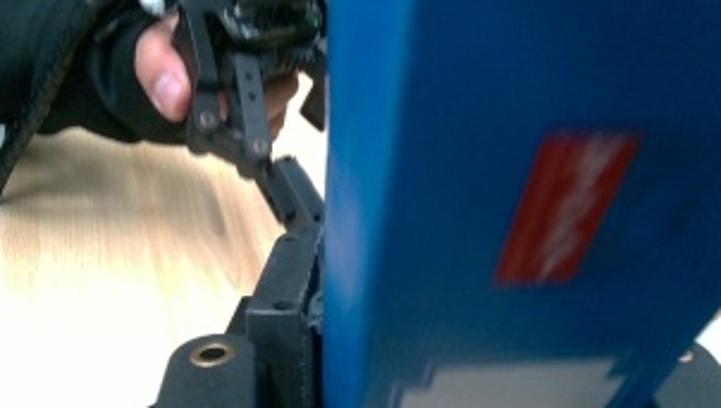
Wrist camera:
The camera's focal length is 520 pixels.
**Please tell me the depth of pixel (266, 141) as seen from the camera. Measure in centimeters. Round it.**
about 21 cm

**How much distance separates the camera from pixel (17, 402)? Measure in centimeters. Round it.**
about 23 cm

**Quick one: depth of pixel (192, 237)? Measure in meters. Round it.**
about 0.33 m

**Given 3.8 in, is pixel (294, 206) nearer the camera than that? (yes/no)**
no

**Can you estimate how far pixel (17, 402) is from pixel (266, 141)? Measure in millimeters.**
about 168 mm

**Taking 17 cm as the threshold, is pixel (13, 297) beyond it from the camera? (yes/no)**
yes

